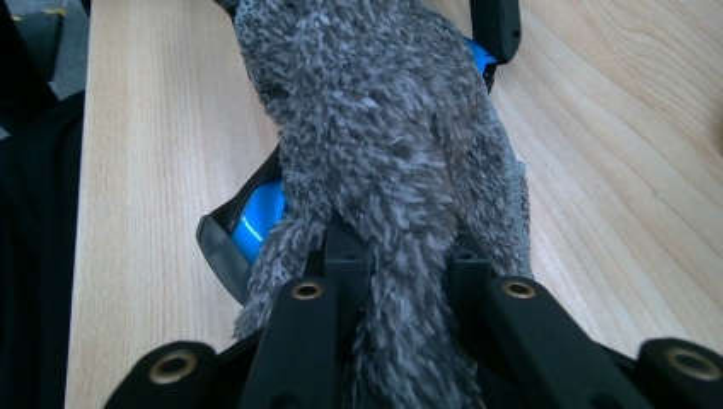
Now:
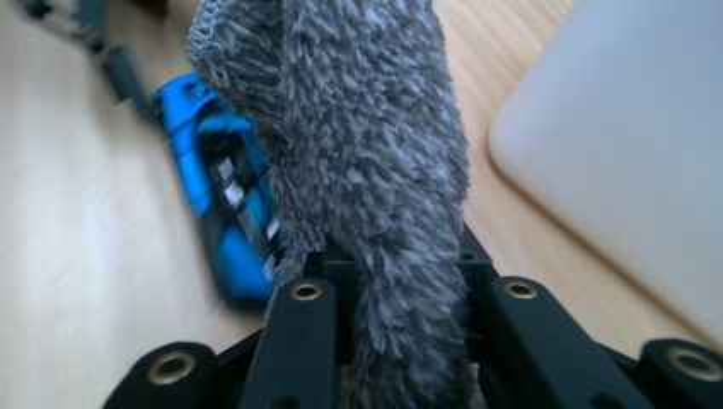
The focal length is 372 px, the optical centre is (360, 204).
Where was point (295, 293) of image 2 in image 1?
on the gripper
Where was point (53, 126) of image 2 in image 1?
[157, 156]
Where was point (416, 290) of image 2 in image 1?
moved
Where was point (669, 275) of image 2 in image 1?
out of view
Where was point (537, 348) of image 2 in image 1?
on the gripper
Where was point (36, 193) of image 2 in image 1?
[141, 234]
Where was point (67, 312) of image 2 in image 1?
hidden
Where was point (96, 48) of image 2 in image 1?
moved
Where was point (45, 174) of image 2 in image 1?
[149, 212]
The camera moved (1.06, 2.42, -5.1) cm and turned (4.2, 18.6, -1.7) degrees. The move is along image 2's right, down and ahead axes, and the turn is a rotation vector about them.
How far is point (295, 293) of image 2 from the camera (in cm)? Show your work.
Match in image 1: it moves with the camera, so can't triangulate
Depth ~ 7.0 cm
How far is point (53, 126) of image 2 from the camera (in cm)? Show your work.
Match in image 1: (157, 156)
Lens distortion: small
With the camera's turn undone = (157, 156) rotated by (-4.2, -18.6, 1.7) degrees = (-37, 164)
Disparity in x = -37 - 53 = -90 px
Pixels from centre = -37 - 360 = -397 px
Depth = (focal length * move right - pixels from centre * move ahead) / disparity = (372 * 1.06 - (-397) * (-5.1)) / (-90) = (394.32 - 2024.7) / (-90) = -1630.38 / (-90) = 18.1 cm
